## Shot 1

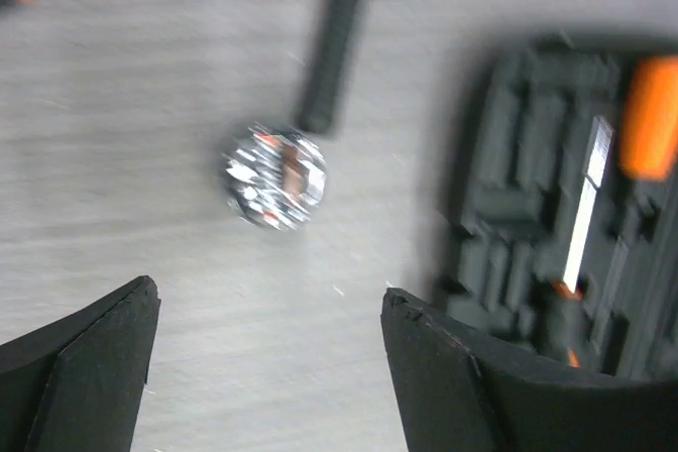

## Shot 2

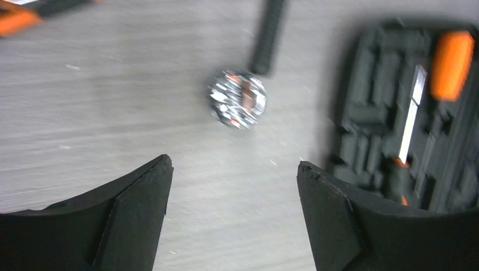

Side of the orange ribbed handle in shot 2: right.
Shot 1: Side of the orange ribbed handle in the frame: right.
